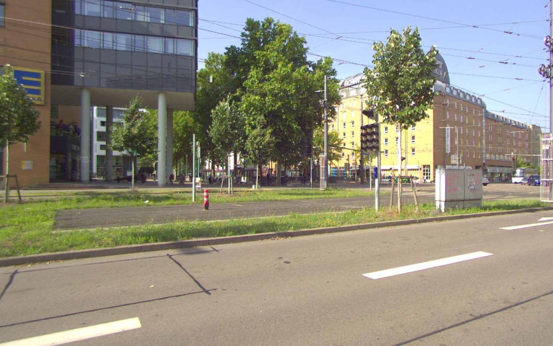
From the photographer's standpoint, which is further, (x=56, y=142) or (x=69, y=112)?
(x=69, y=112)

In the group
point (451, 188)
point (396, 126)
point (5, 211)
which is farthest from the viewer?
point (5, 211)

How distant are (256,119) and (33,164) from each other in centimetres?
2061

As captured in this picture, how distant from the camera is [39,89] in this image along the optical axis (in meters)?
32.0

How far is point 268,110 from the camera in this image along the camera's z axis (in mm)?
42002

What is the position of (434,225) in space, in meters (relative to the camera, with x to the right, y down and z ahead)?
(4.10, 1.30, 8.98)

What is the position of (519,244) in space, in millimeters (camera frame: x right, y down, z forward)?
(4772, 1353, 6734)

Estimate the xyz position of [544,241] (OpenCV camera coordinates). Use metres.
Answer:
(5.46, 1.35, 6.97)

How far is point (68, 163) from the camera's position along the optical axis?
1760 inches

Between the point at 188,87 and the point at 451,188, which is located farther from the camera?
the point at 188,87

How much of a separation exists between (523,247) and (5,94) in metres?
19.9

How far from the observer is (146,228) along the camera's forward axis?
819cm

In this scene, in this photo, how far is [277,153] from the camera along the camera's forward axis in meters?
44.4

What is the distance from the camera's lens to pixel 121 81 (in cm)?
3668

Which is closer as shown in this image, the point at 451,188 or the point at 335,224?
the point at 335,224

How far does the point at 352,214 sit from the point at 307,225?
8.83ft

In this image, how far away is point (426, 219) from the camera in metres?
9.89

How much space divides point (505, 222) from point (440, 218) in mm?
1621

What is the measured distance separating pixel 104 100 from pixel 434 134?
65428 millimetres

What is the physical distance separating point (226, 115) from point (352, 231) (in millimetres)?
15519

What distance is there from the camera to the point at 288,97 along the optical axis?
40521 millimetres

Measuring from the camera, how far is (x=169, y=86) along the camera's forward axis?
37750 mm

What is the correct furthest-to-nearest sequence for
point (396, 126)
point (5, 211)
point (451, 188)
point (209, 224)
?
1. point (5, 211)
2. point (451, 188)
3. point (396, 126)
4. point (209, 224)
